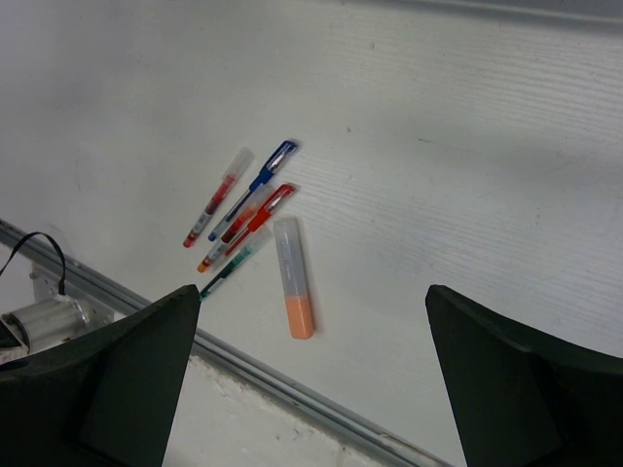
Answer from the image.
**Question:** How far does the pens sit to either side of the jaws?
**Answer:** 6.8 cm left

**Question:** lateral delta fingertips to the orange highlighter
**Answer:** 1.9 cm left

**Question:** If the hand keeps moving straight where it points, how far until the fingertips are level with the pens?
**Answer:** ~19.1 cm

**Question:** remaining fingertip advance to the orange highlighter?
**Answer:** ~13.1 cm

